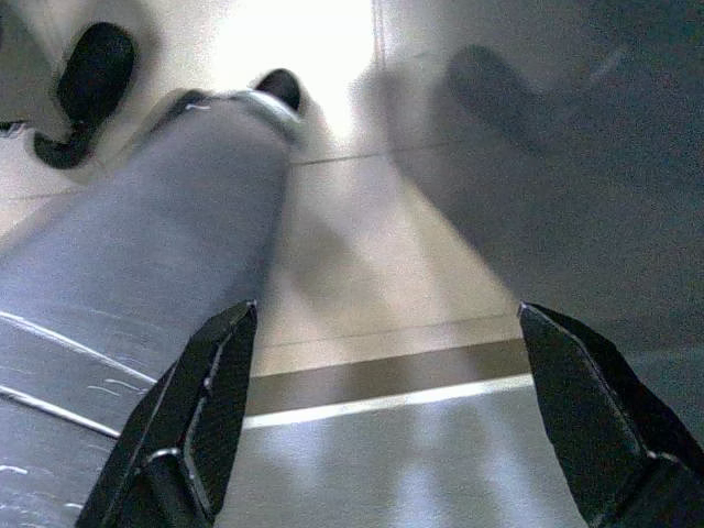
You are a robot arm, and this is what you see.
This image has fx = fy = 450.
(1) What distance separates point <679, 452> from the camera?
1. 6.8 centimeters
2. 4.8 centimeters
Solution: 1
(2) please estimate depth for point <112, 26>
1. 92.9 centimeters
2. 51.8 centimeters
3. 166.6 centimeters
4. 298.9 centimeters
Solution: 2
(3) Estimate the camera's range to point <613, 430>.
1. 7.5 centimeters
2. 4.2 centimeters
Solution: 1
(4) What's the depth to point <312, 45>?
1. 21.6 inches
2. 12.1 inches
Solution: 1
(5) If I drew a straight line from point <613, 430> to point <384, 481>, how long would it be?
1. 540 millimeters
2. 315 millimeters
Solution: 1
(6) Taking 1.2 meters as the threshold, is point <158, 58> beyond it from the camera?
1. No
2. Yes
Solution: 1
